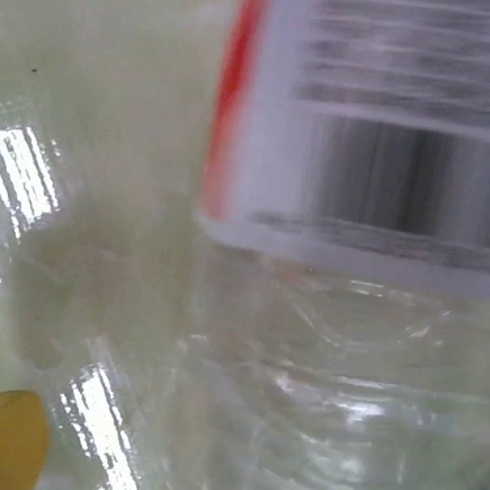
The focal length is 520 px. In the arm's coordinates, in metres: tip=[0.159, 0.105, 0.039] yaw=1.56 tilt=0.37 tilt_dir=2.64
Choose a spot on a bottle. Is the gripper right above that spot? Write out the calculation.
Bottle: pixel (338, 305)
Spot straight below the gripper: (272, 328)
Gap right in the image ≈ 0.016 m
Gap up in the image ≈ 0.005 m
Image right, in the arm's axes = (cos(yaw), sin(yaw)) = (cos(1.56), sin(1.56)) = (0.011, 1.000)
Image up, in the arm's axes = (-sin(yaw), cos(yaw)) = (-1.000, 0.011)
Move = gap right × image right + gap up × image up = 0.016 × (0.011, 1.000) + 0.005 × (-1.000, 0.011) = (-0.005, 0.016) m
New position = tip + move = (0.159, 0.105) + (-0.005, 0.016) = (0.154, 0.121) m
Distance to move = √((-0.005)² + 0.016²) = 0.017 m
Lined up (within 0.02 m)? 0.017 < 0.02, so yes
